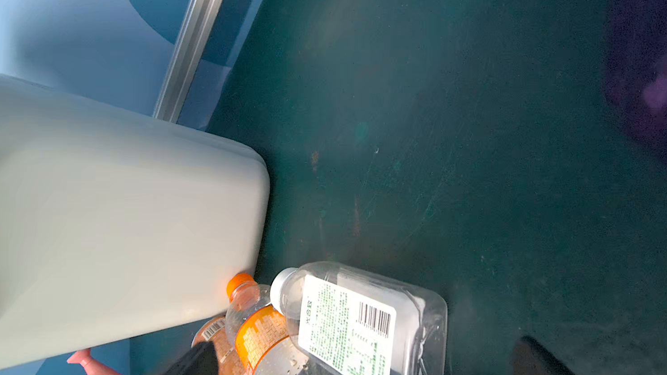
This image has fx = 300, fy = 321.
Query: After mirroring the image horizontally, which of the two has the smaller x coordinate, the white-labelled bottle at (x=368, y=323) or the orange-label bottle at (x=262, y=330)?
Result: the white-labelled bottle
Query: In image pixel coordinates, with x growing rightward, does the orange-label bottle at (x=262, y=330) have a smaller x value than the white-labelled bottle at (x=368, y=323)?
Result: yes
